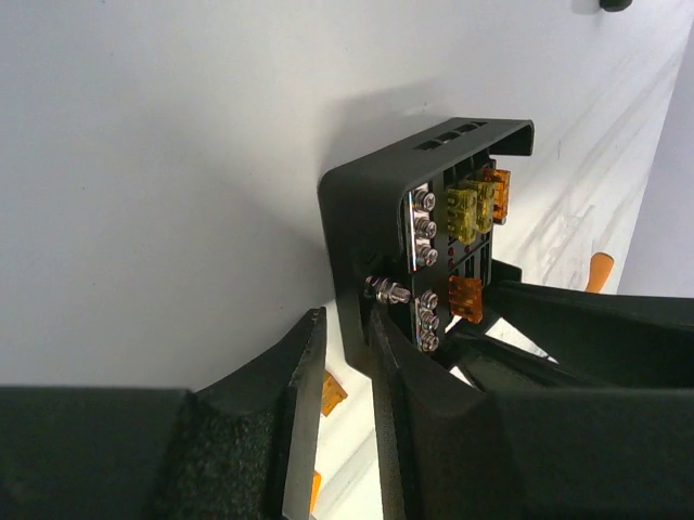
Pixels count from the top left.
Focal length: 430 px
Prompt: For alignment with the yellow fuse at (485, 189), what lateral step should the arm take? [cm] Answer in a sentence.
Response: Measured sideways from the fingers, the position of the yellow fuse at (485, 189) is 5.5 centimeters right.

Prompt: How far in front of the end effector tip, along its axis, is the yellow fuse at (485, 189)? [cm] Answer in a sentence.
Response: Measured along the approach axis, the fingertips are short of the yellow fuse at (485, 189) by 3.3 centimeters.

